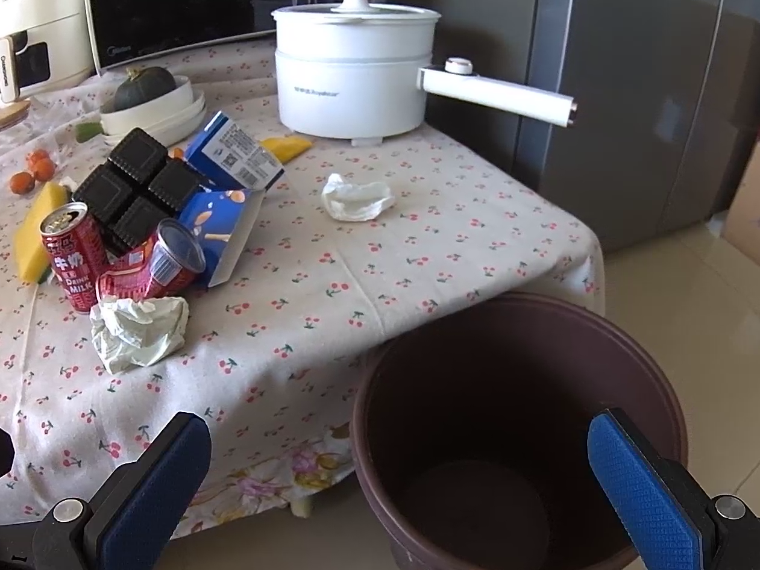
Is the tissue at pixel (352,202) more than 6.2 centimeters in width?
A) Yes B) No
B
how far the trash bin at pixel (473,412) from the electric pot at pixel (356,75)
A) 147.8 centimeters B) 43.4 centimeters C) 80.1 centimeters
B
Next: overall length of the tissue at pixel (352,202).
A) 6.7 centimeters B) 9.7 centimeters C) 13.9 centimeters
A
